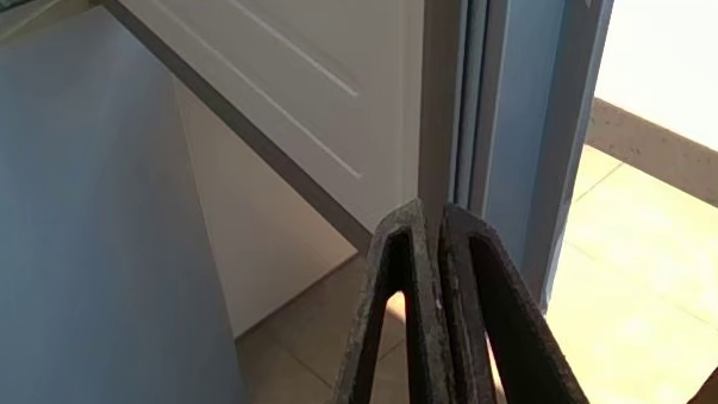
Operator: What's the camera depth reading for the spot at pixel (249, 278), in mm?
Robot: 1293 mm
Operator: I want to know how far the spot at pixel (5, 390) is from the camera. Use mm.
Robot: 917 mm
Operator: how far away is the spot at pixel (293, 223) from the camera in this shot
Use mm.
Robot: 1307 mm
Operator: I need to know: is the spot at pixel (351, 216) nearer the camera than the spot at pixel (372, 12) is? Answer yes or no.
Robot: no
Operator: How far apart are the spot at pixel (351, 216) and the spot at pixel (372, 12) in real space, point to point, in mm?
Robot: 146 mm
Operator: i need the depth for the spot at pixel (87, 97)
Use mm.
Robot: 825 mm
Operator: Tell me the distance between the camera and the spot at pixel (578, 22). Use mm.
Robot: 346 mm
